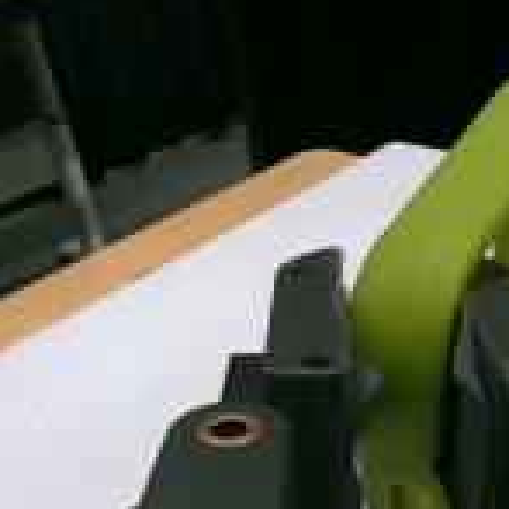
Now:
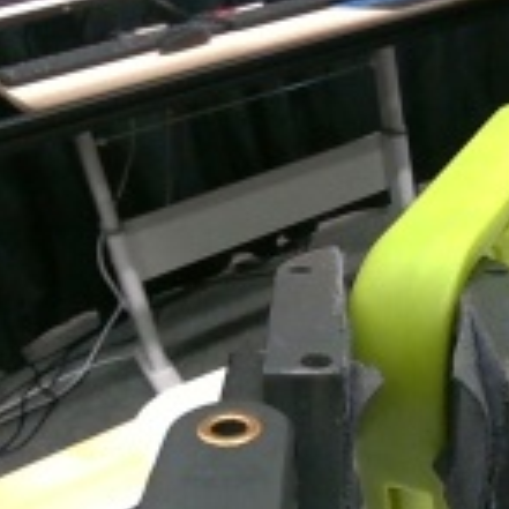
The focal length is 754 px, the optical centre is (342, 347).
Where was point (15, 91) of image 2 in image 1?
out of view
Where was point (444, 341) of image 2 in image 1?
moved
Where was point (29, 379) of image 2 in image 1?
out of view
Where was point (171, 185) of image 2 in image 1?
out of view
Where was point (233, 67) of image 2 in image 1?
out of view
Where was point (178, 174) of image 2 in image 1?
out of view
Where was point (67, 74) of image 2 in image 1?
out of view
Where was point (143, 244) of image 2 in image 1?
out of view
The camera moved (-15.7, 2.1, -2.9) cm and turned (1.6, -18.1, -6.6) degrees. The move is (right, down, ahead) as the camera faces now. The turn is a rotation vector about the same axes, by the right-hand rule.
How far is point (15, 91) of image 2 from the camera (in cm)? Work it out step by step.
Match in image 1: out of view, so can't triangulate
Depth by eye ≈ 125.8 cm
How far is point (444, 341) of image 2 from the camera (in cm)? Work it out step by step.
Match in image 1: it moved, so can't triangulate
Depth by eye ≈ 9.9 cm
